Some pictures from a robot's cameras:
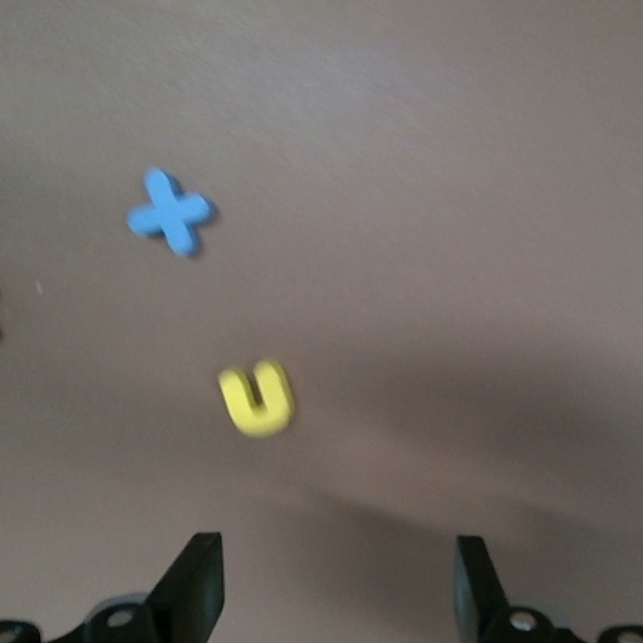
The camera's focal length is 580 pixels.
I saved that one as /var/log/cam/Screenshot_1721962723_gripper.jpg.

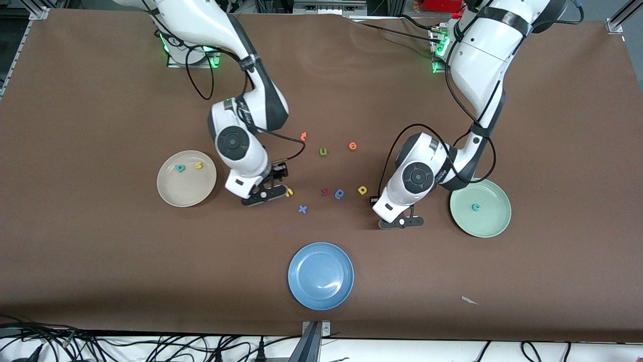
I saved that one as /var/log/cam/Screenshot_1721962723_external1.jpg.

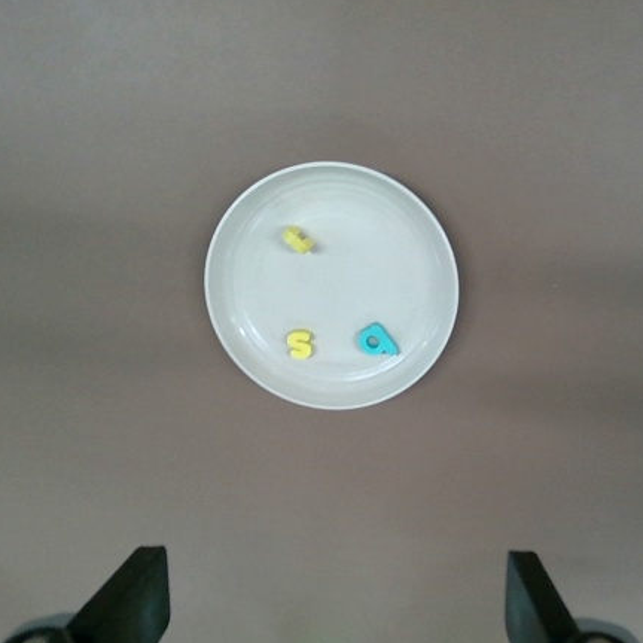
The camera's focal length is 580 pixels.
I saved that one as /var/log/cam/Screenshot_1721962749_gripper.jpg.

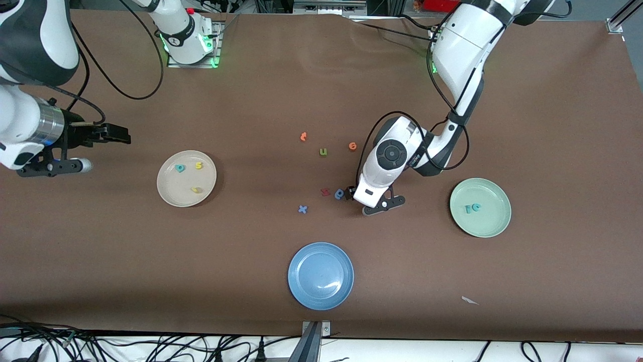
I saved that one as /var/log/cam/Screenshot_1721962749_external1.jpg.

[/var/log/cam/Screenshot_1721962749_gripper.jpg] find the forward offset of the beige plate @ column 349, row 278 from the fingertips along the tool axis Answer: 31.3 cm more.
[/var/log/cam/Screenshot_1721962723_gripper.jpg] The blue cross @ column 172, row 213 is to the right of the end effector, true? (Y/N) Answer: N
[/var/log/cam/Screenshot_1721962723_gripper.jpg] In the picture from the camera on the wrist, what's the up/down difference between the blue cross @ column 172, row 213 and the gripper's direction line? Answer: 10.4 cm up in the wrist view.
